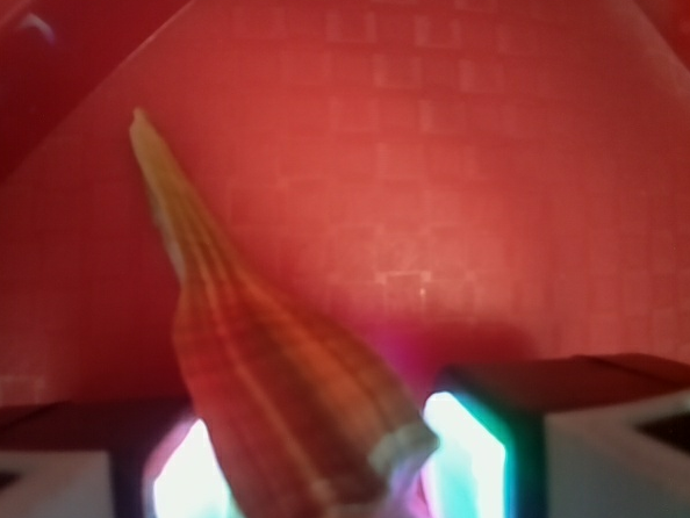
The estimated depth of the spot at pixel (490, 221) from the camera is 3.2 inches.
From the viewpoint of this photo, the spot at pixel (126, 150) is 2.8 inches away.
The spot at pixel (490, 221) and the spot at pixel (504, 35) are 1.6 inches apart.
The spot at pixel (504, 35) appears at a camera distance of 3.3 inches.
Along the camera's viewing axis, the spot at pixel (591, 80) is 3.4 inches out.
